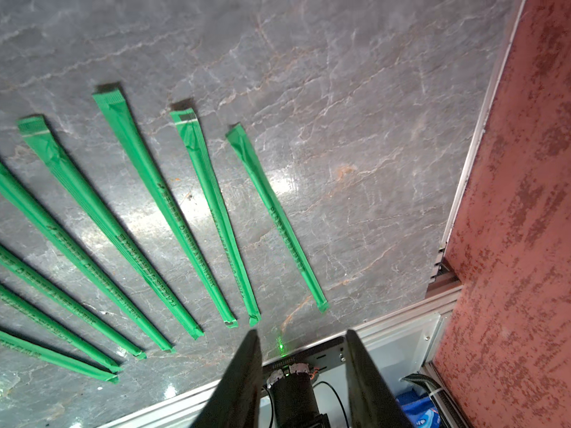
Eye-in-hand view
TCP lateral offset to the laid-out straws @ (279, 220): 2.5 centimetres to the left
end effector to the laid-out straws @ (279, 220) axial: 13.5 centimetres
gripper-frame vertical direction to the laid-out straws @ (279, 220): down
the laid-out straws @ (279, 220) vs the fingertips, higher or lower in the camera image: higher
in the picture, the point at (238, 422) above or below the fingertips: below
